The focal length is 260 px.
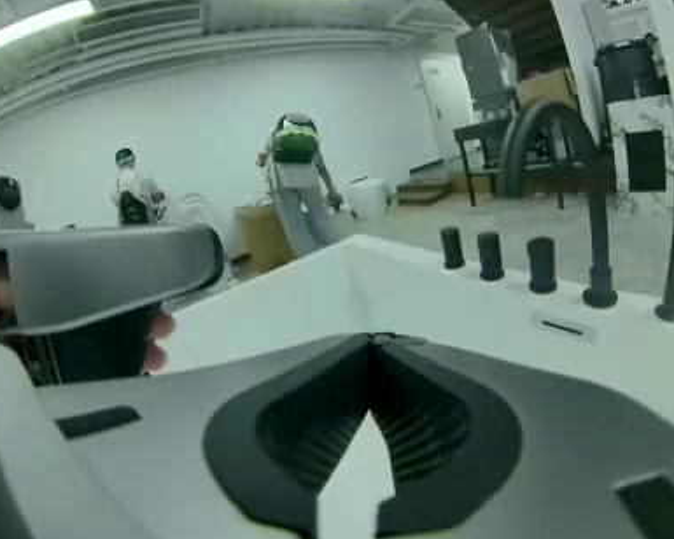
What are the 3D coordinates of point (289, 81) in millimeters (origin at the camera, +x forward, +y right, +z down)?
(2941, -703, -2457)

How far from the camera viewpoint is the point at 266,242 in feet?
8.499

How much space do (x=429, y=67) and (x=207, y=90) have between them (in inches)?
153.40

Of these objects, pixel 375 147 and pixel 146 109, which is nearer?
pixel 146 109

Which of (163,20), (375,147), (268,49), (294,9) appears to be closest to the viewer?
(163,20)

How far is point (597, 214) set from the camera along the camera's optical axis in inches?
9.99

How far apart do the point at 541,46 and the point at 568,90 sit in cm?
200.0

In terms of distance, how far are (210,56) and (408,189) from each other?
3.220 metres

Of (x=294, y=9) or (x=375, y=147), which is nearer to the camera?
(x=294, y=9)

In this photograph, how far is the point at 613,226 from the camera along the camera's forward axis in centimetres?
125.3

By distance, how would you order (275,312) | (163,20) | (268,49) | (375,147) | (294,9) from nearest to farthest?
(275,312) < (163,20) < (294,9) < (268,49) < (375,147)

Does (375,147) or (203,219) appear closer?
(203,219)

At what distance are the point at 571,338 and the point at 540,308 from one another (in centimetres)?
6.9

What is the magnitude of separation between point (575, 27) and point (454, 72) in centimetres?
321.6

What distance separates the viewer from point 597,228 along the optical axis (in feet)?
0.858

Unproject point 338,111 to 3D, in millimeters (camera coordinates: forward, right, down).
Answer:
(3328, -17, -2241)

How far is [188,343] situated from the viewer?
2.622ft

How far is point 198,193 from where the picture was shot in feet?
9.552

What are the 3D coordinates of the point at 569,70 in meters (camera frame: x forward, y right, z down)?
(1.432, 2.175, -1.731)

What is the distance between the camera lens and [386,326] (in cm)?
90.2

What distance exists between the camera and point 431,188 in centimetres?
333.2

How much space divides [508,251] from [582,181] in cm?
132.6

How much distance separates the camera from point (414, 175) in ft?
13.522
